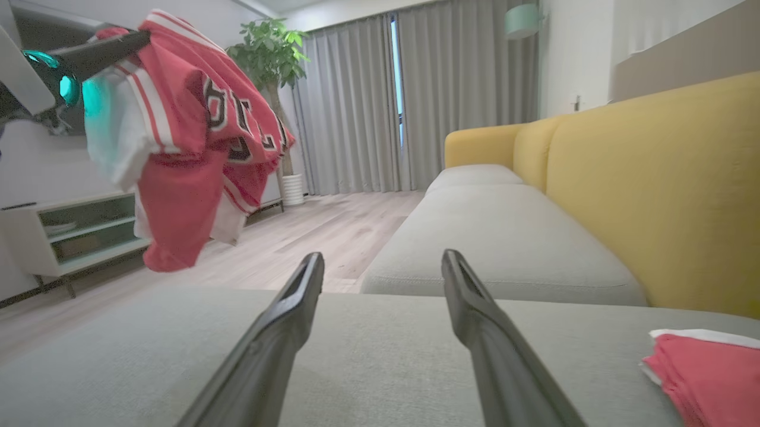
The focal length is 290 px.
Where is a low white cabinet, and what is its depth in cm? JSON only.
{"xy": [65, 232], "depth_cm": 159.2}
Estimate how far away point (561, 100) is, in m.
2.283
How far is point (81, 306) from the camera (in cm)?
145.3
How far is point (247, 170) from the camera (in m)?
0.302
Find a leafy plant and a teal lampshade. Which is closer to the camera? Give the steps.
Leafy plant: pixel (270, 50), depth: about 293.5 cm
Teal lampshade: pixel (522, 18), depth: about 258.2 cm
Comparison: 258.2 < 293.5
Closer: teal lampshade
